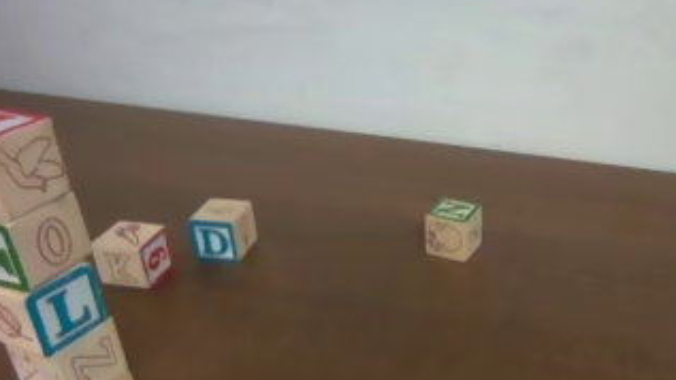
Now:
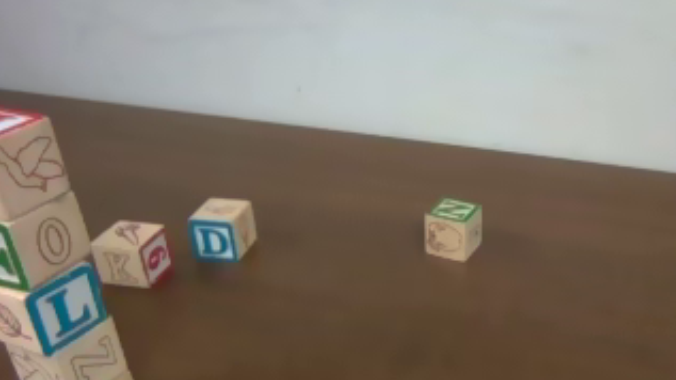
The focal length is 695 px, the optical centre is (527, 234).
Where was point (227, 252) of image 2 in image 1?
[227, 253]
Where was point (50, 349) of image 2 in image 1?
[50, 349]
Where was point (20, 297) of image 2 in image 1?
[20, 298]
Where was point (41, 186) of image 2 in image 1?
[41, 187]
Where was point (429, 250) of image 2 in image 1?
[429, 250]
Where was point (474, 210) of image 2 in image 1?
[474, 210]
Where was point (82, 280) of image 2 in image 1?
[82, 281]
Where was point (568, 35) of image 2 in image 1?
[568, 34]
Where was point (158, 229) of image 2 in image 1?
[159, 229]
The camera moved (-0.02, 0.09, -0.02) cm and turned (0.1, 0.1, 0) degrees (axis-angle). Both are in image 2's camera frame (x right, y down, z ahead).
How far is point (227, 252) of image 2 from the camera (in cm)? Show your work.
In image 1: (227, 253)
Lens distortion: small
Corrected for the turn = (227, 253) rotated by (-0.1, -0.1, 0) degrees = (226, 254)
Parallax in y = 254 − 252 = 2 px, too small to triangulate
Depth by eye ≈ 45.0 cm
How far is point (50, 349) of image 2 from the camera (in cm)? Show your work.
In image 1: (50, 349)
Lens distortion: small
Corrected for the turn = (50, 349) rotated by (-0.1, -0.1, 0) degrees = (48, 350)
Parallax in x = 48 − 50 = -2 px, too small to triangulate
Depth by eye ≈ 27.7 cm
